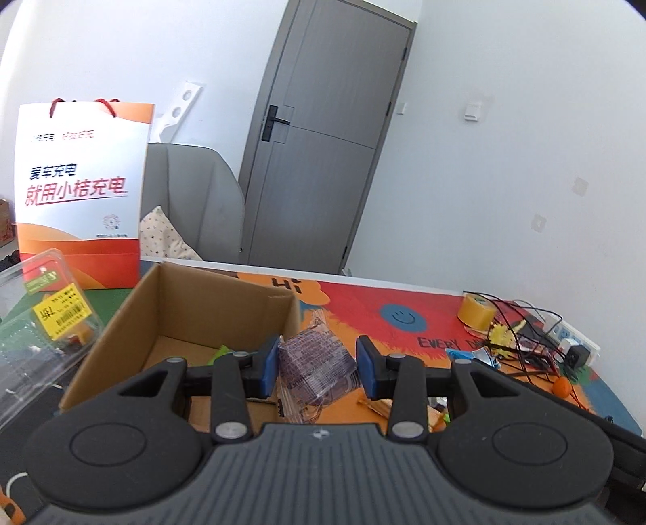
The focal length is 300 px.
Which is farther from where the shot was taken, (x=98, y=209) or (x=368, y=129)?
(x=368, y=129)

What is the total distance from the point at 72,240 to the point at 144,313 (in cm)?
19.1

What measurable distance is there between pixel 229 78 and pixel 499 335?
5.960 feet

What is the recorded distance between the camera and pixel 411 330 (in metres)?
0.492

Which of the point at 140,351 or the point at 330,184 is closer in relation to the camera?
the point at 140,351

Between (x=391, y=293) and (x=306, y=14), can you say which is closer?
(x=391, y=293)

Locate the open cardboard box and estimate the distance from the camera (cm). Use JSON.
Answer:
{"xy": [210, 311], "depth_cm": 30.4}

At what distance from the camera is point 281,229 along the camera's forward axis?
2007mm

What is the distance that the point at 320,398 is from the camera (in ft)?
0.391

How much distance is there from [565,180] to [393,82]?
4.735 ft

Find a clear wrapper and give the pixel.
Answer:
[319, 366]

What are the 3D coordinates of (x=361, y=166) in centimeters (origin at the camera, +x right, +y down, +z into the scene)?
(28.4, -70.1, 193.9)

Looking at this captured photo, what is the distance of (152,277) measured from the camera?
0.861ft

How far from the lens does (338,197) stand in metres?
2.000

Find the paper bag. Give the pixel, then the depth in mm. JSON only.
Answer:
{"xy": [81, 194], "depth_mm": 285}

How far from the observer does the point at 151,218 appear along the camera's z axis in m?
0.736

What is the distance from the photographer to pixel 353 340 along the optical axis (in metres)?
0.430

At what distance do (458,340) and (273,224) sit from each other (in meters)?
1.637

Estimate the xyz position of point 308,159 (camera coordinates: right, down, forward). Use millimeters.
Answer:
(-72, -708, 1831)

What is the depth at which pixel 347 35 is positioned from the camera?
147.7cm
